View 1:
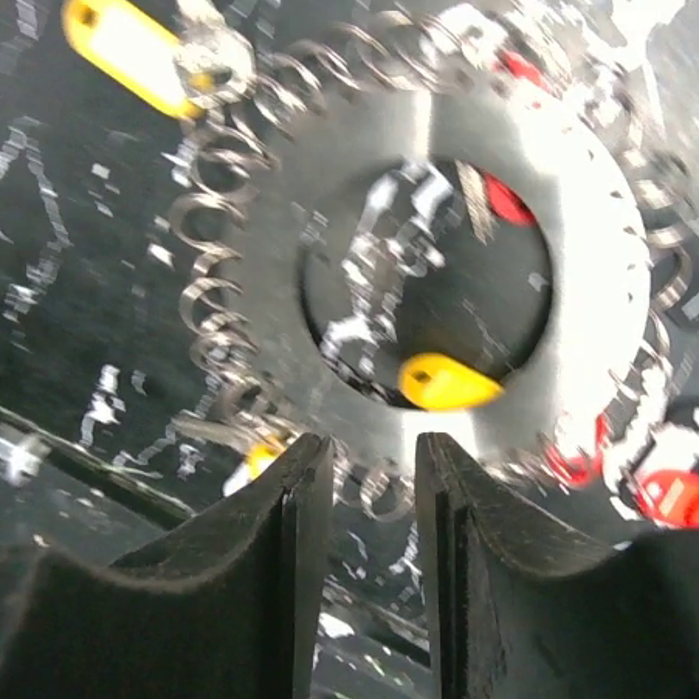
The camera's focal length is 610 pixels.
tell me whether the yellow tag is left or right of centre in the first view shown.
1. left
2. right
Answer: 1
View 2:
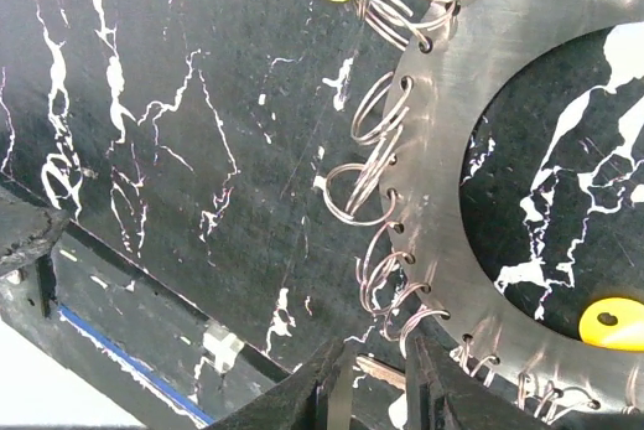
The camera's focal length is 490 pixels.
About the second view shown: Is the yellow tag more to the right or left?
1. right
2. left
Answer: 1
